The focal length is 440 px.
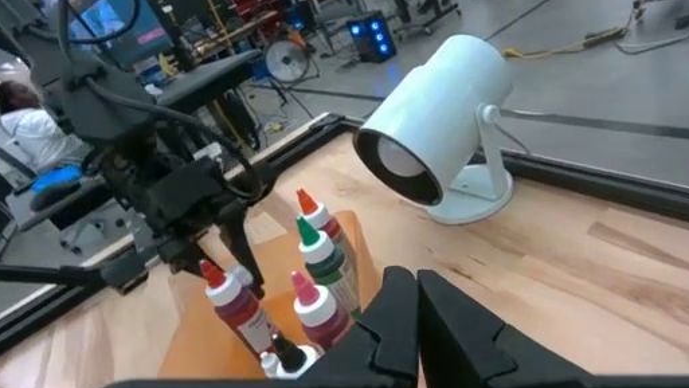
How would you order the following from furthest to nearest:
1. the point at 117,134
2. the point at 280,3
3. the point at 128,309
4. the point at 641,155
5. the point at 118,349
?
the point at 280,3 > the point at 641,155 > the point at 128,309 > the point at 118,349 > the point at 117,134

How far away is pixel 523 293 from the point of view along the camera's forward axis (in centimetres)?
35.6

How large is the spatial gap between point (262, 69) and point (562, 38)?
304.6 centimetres

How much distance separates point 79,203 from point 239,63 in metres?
0.61

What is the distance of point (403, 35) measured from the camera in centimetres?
493.4

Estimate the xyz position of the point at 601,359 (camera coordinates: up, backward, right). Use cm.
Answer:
(-11.3, -28.1, 17.5)

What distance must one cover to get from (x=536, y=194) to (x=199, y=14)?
4540 mm

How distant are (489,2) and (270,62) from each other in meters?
2.50

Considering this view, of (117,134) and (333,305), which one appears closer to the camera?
(333,305)

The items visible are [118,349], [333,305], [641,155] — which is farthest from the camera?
[641,155]

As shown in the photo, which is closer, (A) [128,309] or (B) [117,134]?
(B) [117,134]

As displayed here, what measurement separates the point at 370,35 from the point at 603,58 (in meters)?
2.30

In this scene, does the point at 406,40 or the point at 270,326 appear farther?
the point at 406,40

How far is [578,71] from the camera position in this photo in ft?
8.94

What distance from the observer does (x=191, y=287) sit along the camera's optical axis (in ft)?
2.00

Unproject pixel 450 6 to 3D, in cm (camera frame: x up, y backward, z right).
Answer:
(202.4, -471.3, 115.1)

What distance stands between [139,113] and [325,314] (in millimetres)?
224

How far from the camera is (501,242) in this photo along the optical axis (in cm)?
41.9

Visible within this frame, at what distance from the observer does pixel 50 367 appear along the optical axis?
593mm

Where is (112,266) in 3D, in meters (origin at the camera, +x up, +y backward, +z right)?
(-0.063, -0.386, -0.199)

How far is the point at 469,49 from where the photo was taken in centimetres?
43.0

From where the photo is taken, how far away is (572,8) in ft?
12.13

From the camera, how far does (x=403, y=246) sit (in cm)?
48.3
